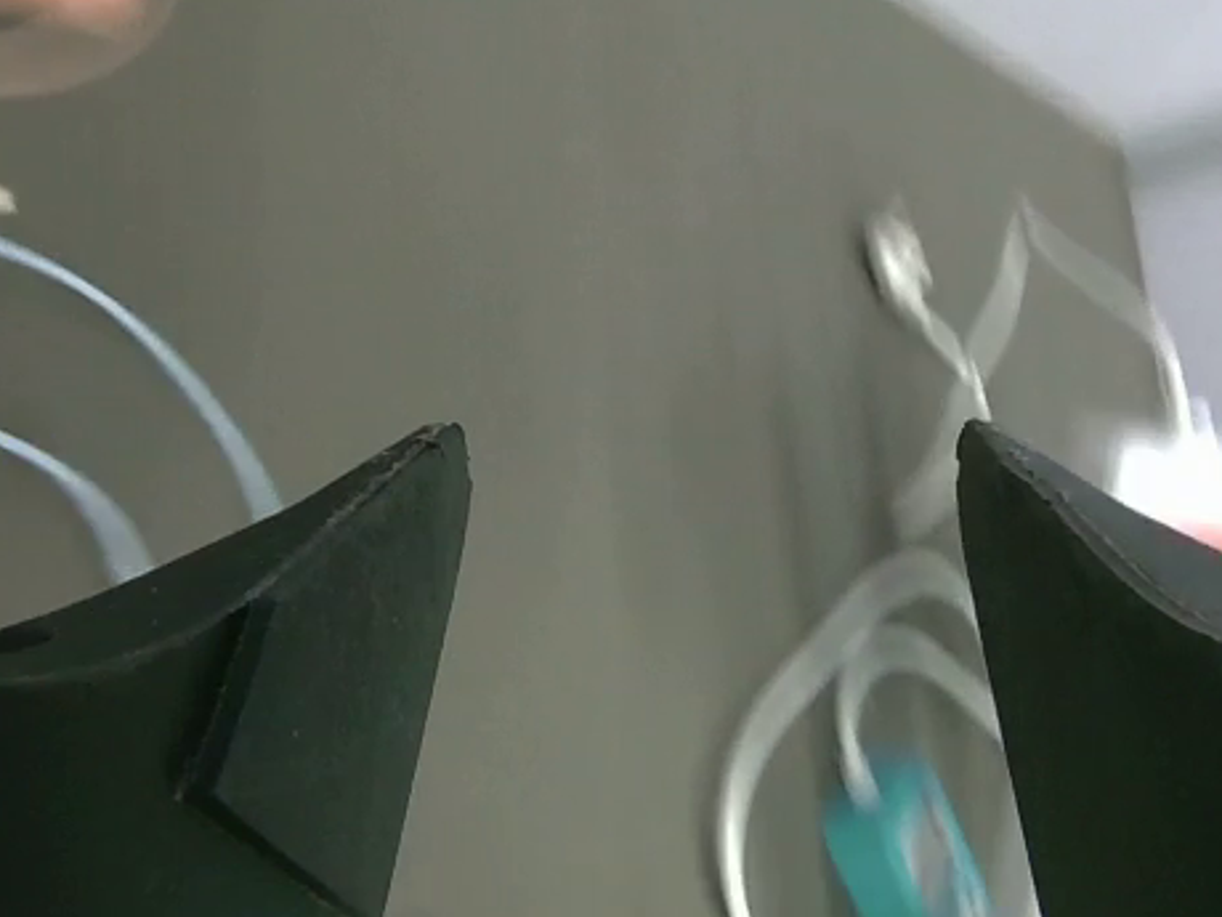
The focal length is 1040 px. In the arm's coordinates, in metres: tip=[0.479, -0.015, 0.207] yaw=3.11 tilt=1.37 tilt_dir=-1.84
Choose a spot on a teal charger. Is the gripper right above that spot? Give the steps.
Teal charger: pixel (904, 857)
Where the gripper would land: (172, 572)
Gap right in the picture ≈ 0.312 m
Gap up in the picture ≈ -0.086 m
Picture right, in the arm's axes = (cos(yaw), sin(yaw)) = (cos(3.11), sin(3.11)) = (-1.000, 0.032)
Picture up, in the arm's axes = (-sin(yaw), cos(yaw)) = (-0.032, -1.000)
Move = gap right * picture right + gap up * picture up = 0.312 * (-1.000, 0.032) + (-0.086) * (-0.032, -1.000) = (-0.309, 0.096) m
Goal = tip + move = (0.479, -0.015) + (-0.309, 0.096) = (0.170, 0.081) m
Distance to move = sqrt((-0.309)^2 + 0.096^2) = 0.324 m
Lined up (within 0.02 m)? 0.324 >= 0.02, so no
